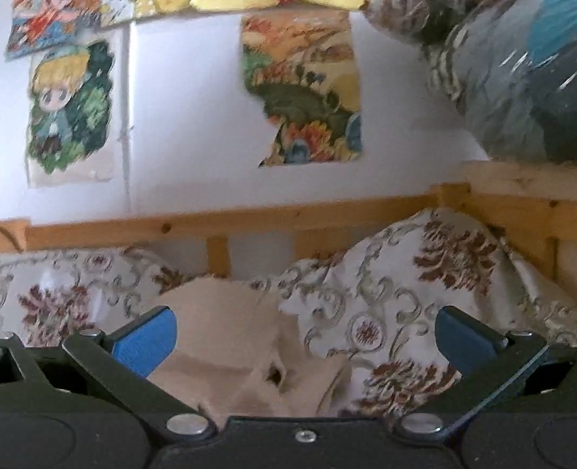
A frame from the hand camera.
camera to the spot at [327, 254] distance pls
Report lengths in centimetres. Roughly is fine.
87 cm
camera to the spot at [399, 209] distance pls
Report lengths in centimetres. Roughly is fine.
86 cm
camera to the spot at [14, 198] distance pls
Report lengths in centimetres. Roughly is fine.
89 cm
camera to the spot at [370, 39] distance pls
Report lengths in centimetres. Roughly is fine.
88 cm
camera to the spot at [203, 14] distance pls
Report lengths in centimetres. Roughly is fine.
85 cm
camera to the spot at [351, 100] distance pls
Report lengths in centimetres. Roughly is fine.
90 cm
